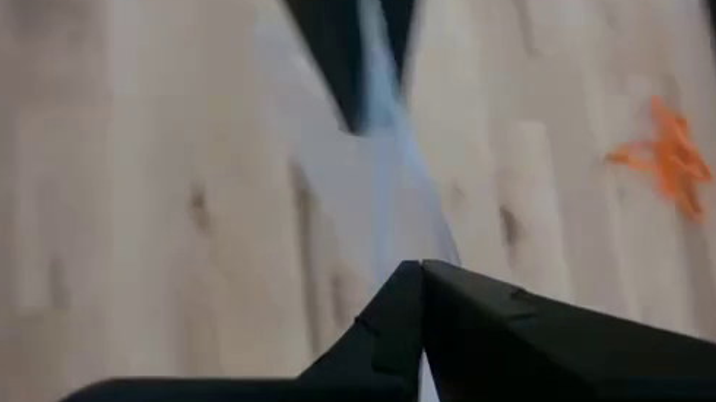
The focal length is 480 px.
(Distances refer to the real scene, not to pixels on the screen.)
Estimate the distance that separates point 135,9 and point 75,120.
Roughly 0.070 metres.
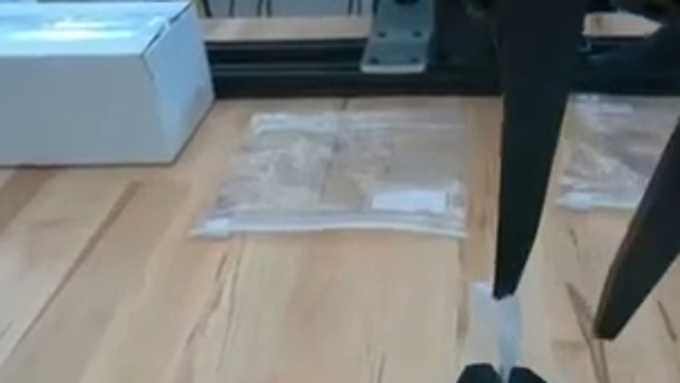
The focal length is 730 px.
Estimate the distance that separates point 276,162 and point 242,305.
Roughly 0.145 metres.
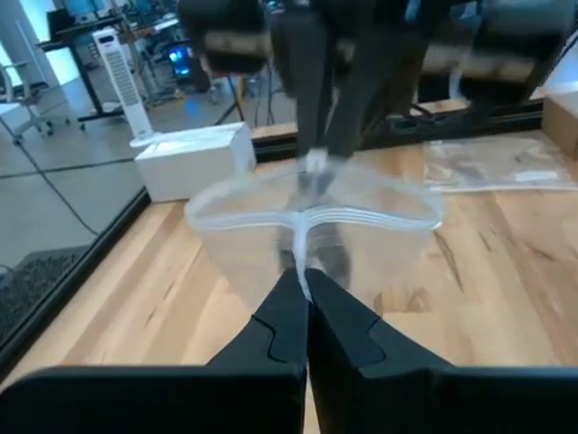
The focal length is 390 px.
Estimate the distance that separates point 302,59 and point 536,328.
Roughly 0.274 metres.
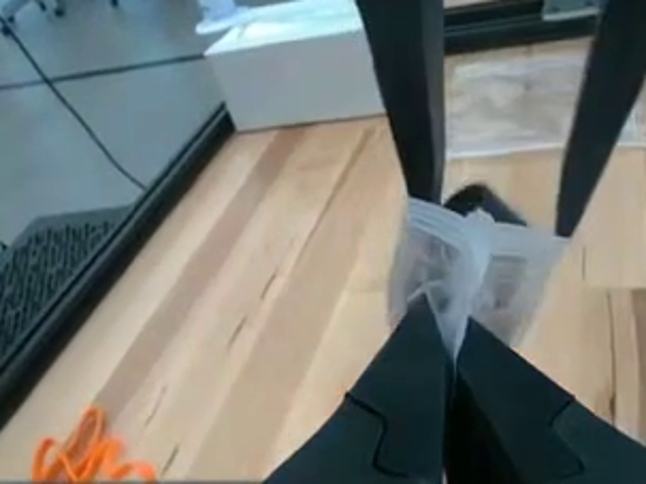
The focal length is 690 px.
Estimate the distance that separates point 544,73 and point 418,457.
Roughly 0.544 metres.
